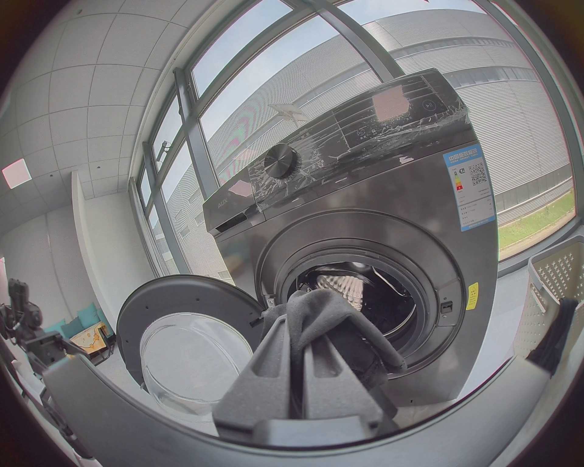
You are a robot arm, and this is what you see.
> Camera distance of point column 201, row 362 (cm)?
24.1 cm
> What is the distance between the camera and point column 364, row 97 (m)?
0.172 m
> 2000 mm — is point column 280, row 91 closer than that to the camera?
yes
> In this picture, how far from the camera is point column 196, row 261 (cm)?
191.7 cm
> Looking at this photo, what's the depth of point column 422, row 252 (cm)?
19.6 cm
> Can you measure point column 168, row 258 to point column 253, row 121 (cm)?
280.3 cm
